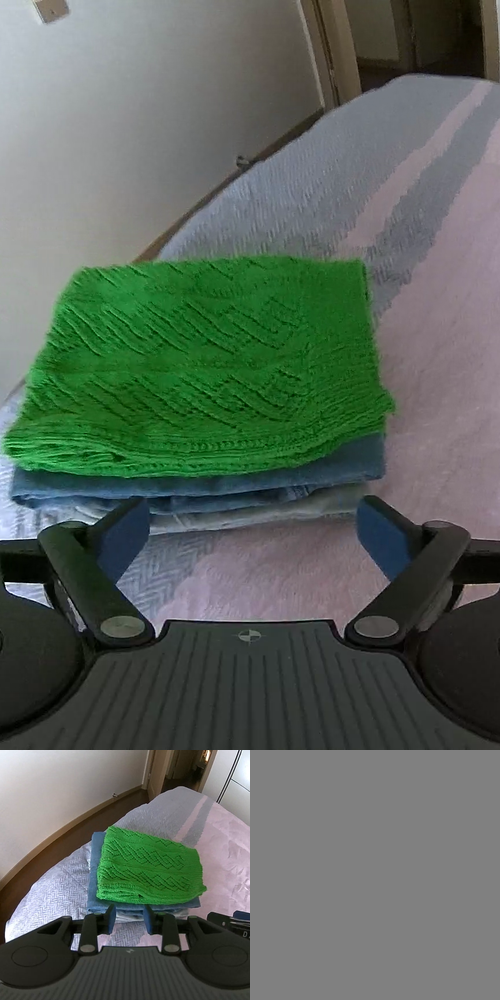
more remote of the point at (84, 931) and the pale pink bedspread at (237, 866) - The pale pink bedspread at (237, 866).
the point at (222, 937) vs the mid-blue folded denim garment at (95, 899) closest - The point at (222, 937).
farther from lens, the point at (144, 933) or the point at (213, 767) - The point at (213, 767).
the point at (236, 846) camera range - 59.3 centimetres.
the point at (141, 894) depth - 26.7 centimetres.
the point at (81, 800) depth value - 128.6 centimetres.
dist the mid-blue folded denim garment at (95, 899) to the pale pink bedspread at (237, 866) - 65.8 centimetres.
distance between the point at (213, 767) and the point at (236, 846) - 128.2 centimetres.
